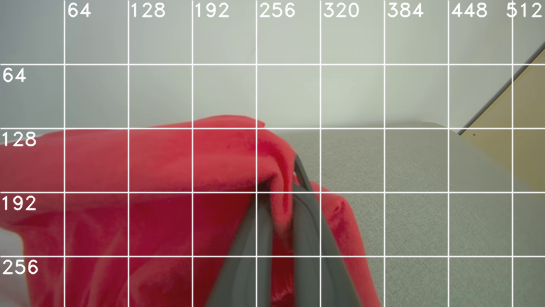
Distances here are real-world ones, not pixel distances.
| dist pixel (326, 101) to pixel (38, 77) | 42.6 cm |
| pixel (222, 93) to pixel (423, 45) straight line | 38.5 cm |
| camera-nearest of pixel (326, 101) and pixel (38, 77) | Pixel (38, 77) |
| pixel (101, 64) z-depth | 24.6 cm |
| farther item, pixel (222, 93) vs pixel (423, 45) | Pixel (423, 45) |
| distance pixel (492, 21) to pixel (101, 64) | 68.8 cm |
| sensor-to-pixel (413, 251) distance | 25.3 cm |
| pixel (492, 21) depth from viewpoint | 40.2 cm |
